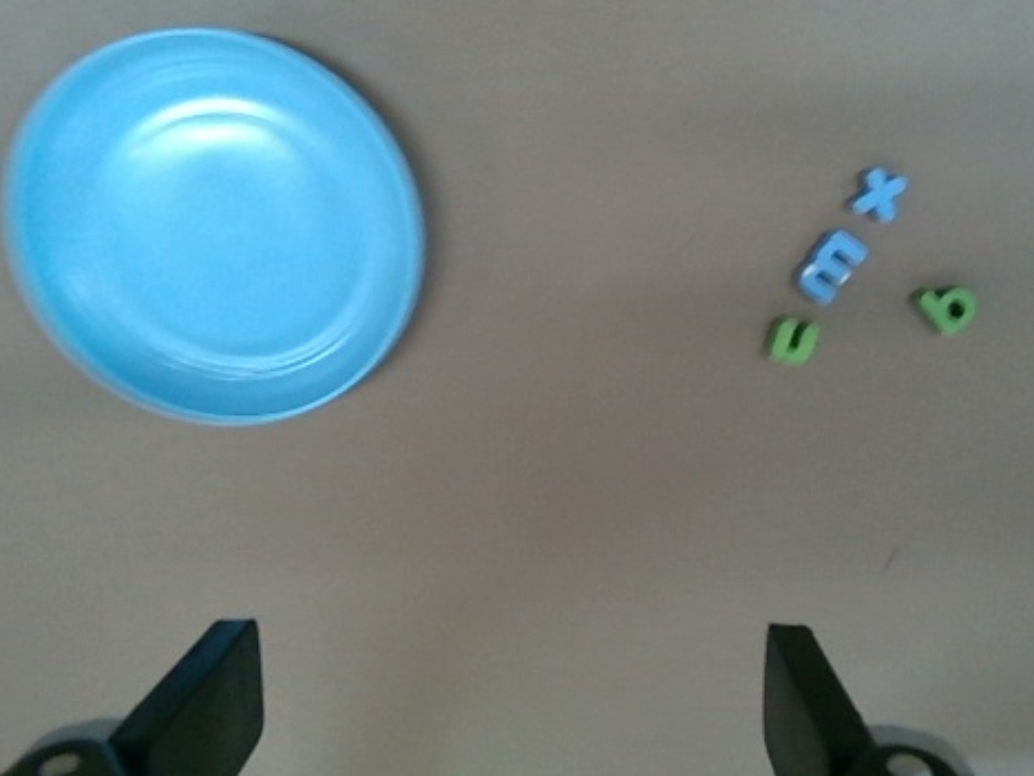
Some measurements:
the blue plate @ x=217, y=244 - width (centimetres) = 20
